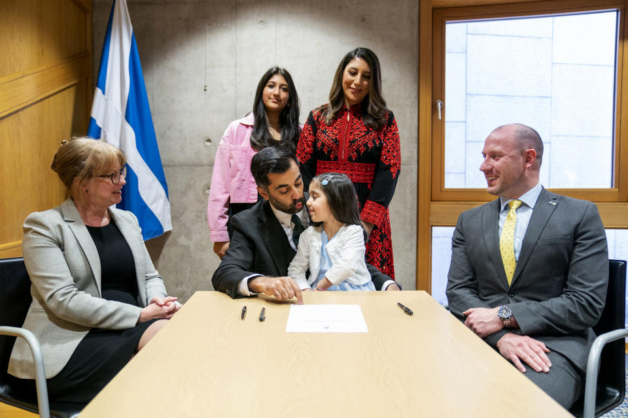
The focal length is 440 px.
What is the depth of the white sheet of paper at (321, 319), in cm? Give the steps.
Edge pixels: (287, 319), (365, 320)
Real size ≈ 23.9 cm
Size in the image = sqrt((365 - 287)^2 + (320 - 319)^2) = 78 px
Depth = focal length * real size / size in the image = 440 * 23.9 / 78 = 134.8 cm
